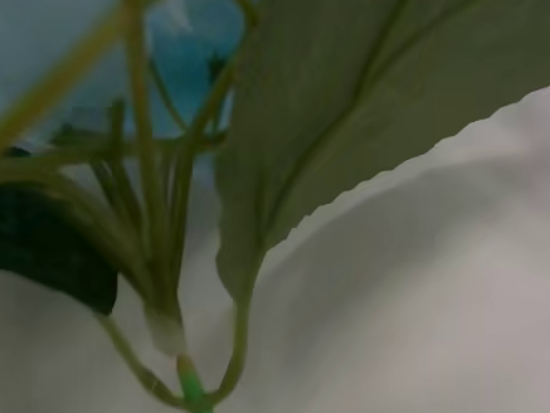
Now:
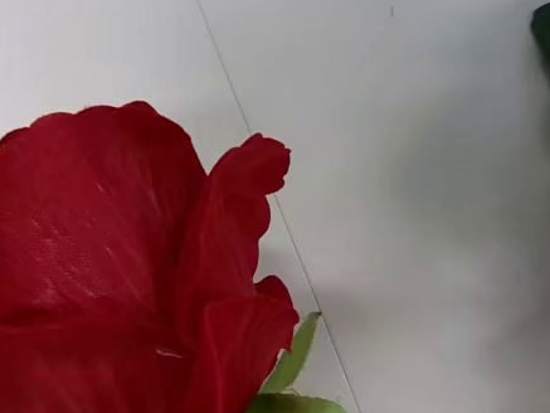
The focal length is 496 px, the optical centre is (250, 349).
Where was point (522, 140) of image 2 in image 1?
out of view
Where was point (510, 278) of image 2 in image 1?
out of view
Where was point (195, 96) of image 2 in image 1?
out of view
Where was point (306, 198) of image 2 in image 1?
out of view
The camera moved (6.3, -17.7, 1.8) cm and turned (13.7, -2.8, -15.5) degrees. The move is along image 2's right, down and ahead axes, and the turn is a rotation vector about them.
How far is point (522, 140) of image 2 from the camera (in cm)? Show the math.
Match in image 1: out of view, so can't triangulate
Estimated depth ≈ 16.6 cm
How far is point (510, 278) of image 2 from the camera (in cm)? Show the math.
Match in image 1: out of view, so can't triangulate
Estimated depth ≈ 15.7 cm
